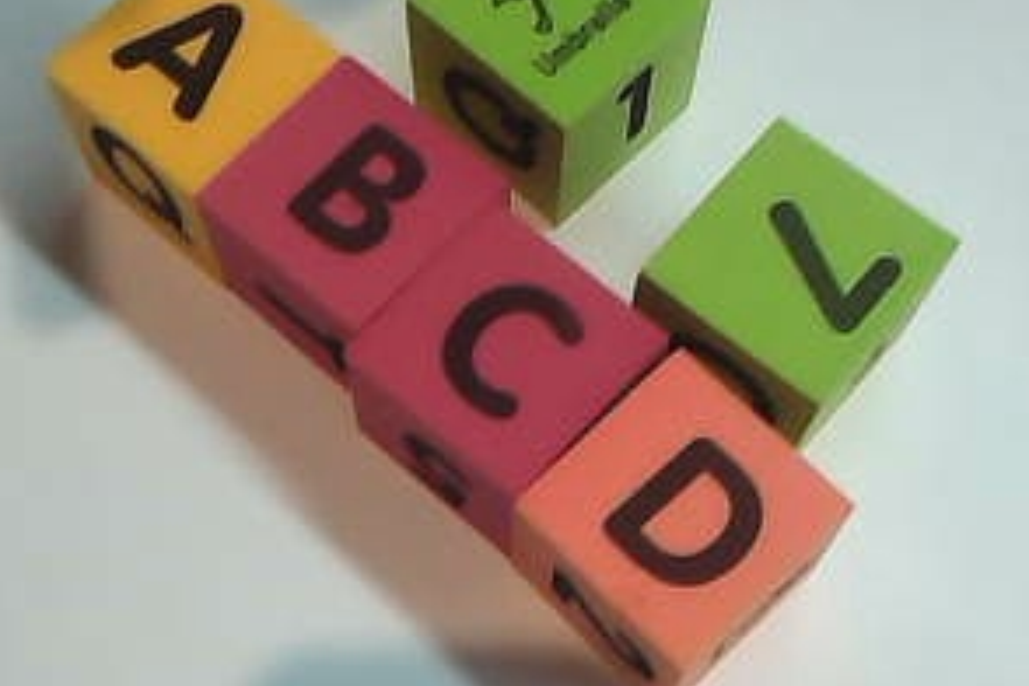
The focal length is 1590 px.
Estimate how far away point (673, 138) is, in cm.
41.4
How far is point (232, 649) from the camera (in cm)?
37.4
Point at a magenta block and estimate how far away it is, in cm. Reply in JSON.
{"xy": [505, 348], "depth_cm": 34.2}
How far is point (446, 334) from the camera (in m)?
0.34
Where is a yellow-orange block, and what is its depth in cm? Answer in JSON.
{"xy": [684, 512], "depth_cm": 32.8}
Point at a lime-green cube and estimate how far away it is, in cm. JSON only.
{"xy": [561, 29], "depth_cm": 36.8}
